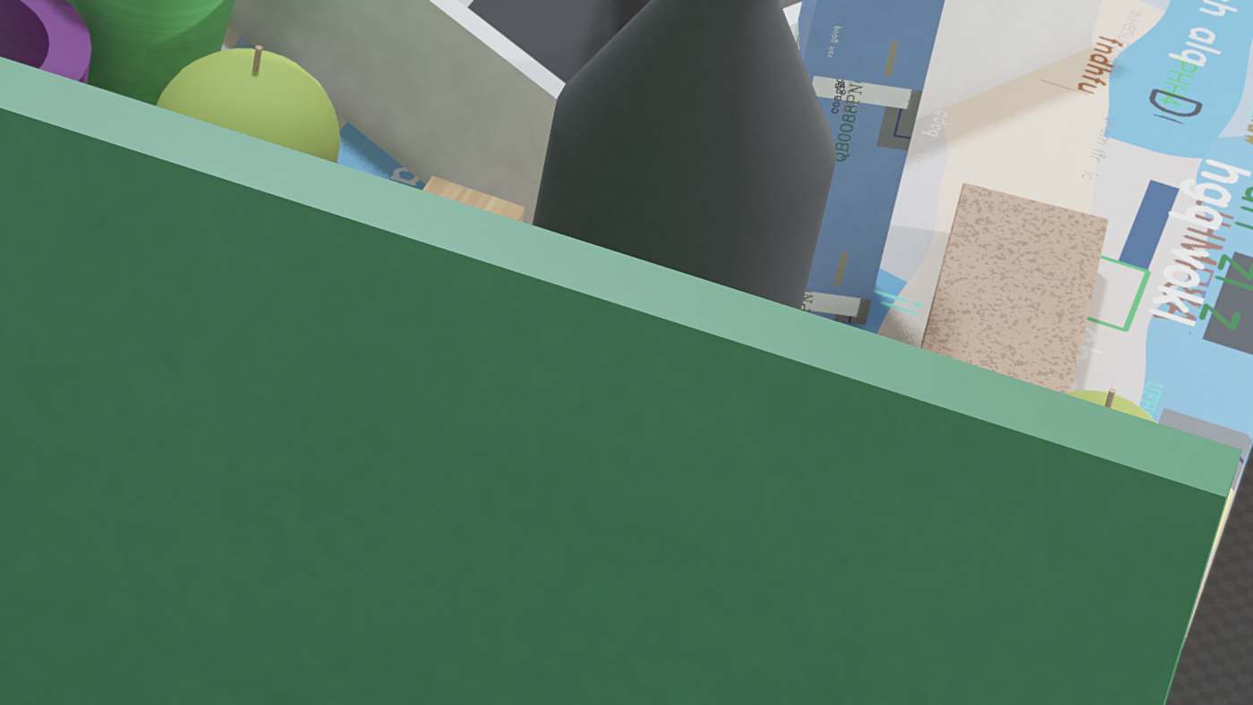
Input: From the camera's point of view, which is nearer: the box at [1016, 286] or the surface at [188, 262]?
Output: the surface at [188, 262]
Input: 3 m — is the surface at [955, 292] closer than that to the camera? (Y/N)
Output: Y
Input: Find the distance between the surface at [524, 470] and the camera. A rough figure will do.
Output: roughly 1.3 m
